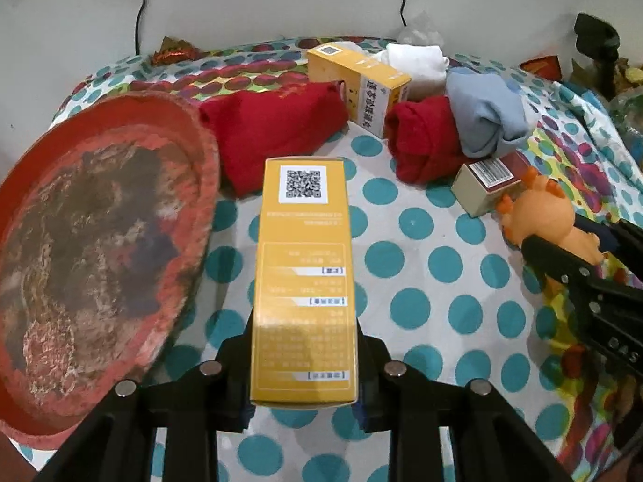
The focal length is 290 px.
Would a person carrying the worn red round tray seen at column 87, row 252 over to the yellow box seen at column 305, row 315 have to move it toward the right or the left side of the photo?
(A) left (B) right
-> B
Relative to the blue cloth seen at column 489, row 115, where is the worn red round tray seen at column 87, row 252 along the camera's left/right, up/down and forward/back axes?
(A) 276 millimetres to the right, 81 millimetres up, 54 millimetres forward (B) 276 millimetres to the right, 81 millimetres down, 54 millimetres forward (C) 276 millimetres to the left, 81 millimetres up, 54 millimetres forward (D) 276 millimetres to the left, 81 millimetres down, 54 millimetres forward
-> D
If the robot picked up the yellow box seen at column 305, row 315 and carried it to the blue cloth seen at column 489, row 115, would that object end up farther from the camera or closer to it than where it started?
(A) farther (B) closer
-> A
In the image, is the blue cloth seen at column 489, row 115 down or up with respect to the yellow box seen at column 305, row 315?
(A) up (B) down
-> A
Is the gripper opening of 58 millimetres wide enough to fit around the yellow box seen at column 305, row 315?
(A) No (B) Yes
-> B
